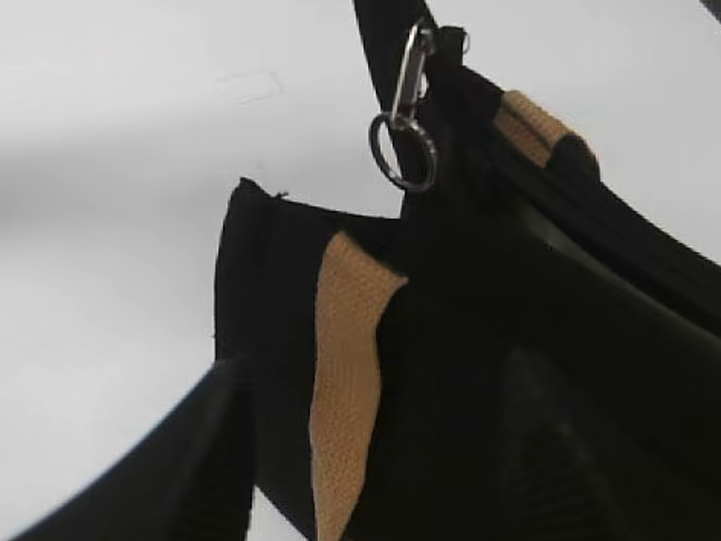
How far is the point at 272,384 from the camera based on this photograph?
0.928 ft

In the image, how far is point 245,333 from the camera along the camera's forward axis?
0.279 m

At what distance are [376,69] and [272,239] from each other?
2.56 inches

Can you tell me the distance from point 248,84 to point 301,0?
95mm

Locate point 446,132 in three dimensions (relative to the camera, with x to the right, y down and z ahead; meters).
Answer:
(0.025, -0.040, 0.215)

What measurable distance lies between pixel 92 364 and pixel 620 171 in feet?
1.111

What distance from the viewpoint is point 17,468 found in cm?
37.7

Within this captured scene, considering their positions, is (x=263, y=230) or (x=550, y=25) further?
(x=550, y=25)

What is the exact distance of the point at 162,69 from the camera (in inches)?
20.77

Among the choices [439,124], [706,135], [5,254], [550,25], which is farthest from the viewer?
[550,25]

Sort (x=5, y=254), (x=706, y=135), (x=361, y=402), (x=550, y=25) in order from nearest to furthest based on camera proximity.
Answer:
(x=361, y=402)
(x=5, y=254)
(x=706, y=135)
(x=550, y=25)

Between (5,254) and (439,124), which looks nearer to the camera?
(439,124)

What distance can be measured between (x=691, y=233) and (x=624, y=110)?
0.105 meters

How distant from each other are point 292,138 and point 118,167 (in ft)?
0.364

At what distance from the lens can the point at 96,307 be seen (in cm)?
42.6

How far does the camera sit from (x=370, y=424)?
0.794ft

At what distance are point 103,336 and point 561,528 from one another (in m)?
0.364

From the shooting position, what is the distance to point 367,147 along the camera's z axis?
491 millimetres

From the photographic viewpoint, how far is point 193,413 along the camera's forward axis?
0.324 ft

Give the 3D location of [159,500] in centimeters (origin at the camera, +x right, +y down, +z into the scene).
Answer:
(-2.1, 2.4, 8.0)

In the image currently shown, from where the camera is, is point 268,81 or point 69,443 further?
point 268,81

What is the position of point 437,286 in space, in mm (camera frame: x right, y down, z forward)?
(22, 5, 217)

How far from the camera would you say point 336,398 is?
24.7cm
